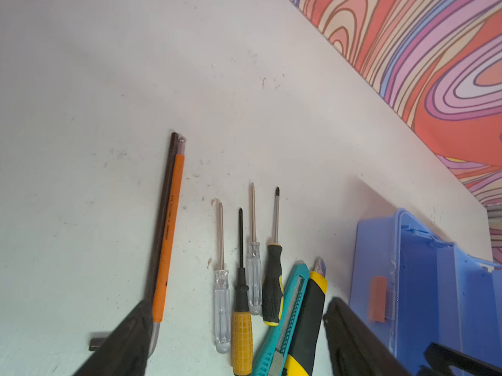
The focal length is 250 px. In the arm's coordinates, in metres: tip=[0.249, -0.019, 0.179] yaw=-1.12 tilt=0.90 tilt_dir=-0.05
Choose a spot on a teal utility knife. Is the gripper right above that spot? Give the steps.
Teal utility knife: pixel (268, 365)
Where the gripper would land: (141, 280)
Offset right in the picture ≈ 0.137 m
Offset up in the picture ≈ -0.086 m
Picture right, in the arm's axes = (cos(yaw), sin(yaw)) = (cos(-1.12), sin(-1.12)) = (0.436, -0.900)
Picture up, in the arm's axes = (-sin(yaw), cos(yaw)) = (0.900, 0.436)
Move = offset right * picture right + offset up * picture up = 0.137 * (0.436, -0.900) + (-0.086) * (0.900, 0.436) = (-0.018, -0.161) m
Target = tip + move = (0.249, -0.019) + (-0.018, -0.161) = (0.231, -0.180) m
Distance to move = sqrt((-0.018)^2 + (-0.161)^2) = 0.162 m
Lined up (within 0.02 m)? 0.162 >= 0.02, so no
